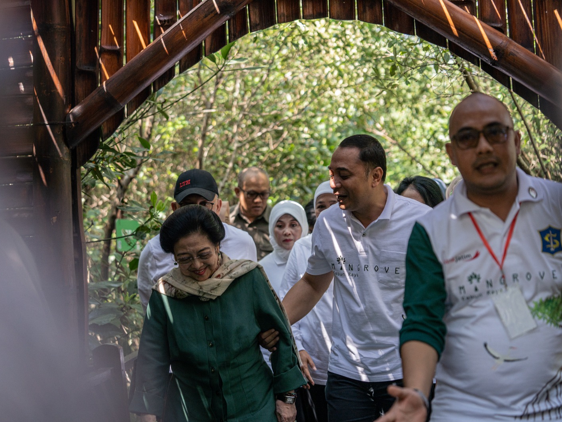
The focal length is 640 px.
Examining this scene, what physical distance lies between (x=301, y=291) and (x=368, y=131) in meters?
7.83

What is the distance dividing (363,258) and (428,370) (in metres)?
1.50

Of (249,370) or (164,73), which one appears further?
(164,73)

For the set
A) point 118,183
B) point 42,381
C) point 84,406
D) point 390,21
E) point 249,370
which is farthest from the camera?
point 118,183

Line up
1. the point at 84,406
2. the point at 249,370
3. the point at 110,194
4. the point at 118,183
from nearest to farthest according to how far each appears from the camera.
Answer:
the point at 84,406 < the point at 249,370 < the point at 118,183 < the point at 110,194

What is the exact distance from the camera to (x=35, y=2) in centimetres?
411

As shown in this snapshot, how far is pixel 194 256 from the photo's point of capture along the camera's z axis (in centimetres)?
331

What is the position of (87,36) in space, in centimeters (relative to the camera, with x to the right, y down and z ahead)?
(-128, -115, 419)

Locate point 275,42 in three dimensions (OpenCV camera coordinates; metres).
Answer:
(-0.07, -2.22, 8.42)

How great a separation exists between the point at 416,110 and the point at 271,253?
565 cm

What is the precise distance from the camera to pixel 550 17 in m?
3.85

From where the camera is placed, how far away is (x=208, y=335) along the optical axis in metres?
3.22

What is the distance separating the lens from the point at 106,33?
4126mm

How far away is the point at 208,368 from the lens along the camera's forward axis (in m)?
3.19

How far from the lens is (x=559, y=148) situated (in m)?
5.56

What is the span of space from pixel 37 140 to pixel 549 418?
129 inches

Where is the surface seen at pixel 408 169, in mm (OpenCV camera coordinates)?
(2325, -755, 11640)

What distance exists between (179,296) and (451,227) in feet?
5.23

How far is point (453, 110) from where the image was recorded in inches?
91.2

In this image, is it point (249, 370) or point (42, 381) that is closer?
point (42, 381)

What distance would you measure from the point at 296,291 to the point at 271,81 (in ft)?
22.3

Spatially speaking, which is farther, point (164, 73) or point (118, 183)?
point (118, 183)

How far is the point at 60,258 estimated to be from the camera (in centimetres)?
402
